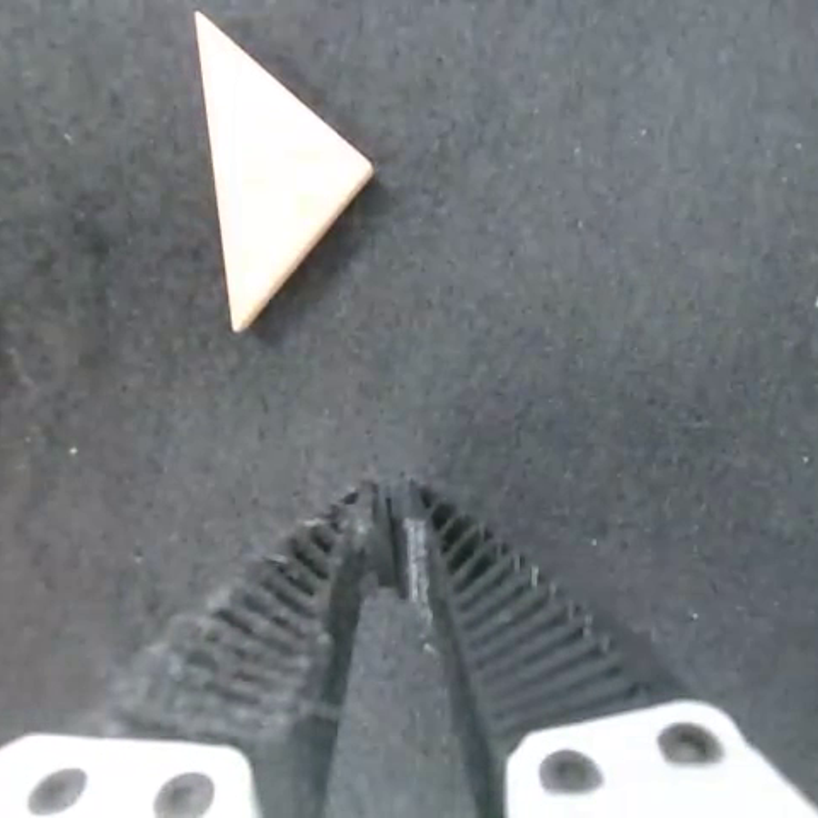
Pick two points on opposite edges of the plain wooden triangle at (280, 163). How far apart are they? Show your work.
Actual span ≈ 2.3 cm
Opposite edges: (214, 172), (361, 154)
Span in pixels = √((361 - 214)² + (172 - 154)²) = 148 px
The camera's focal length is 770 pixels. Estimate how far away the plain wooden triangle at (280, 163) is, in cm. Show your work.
Distance = focal length · actual span / span in pixels = 770 · 2.3 / 148 = 12.0 cm
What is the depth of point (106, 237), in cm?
12.9
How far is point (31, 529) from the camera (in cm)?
13.7
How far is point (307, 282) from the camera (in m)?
0.132
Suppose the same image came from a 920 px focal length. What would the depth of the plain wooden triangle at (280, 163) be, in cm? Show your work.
Distance = focal length · actual span / span in pixels = 920 · 2.3 / 148 = 14.3 cm
